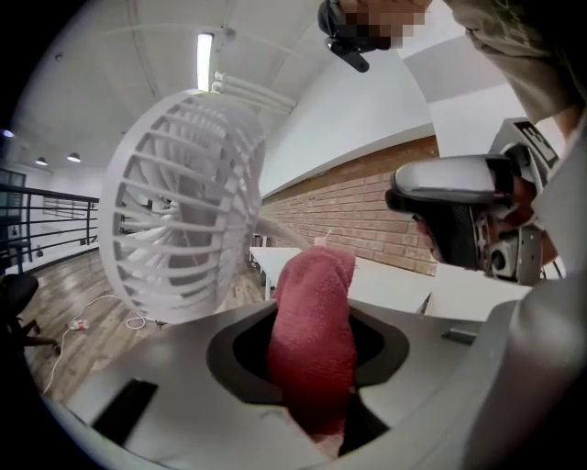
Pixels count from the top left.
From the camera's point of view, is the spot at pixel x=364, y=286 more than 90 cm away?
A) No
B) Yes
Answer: A
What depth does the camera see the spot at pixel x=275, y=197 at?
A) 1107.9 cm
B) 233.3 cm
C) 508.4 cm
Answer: B
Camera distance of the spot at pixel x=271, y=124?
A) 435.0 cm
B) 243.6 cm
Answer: B
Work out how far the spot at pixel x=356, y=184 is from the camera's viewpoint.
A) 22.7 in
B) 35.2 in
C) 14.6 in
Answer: B
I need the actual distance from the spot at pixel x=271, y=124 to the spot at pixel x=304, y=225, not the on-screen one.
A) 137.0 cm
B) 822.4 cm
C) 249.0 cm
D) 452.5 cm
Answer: C
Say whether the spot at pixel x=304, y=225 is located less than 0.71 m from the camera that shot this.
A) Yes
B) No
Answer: B
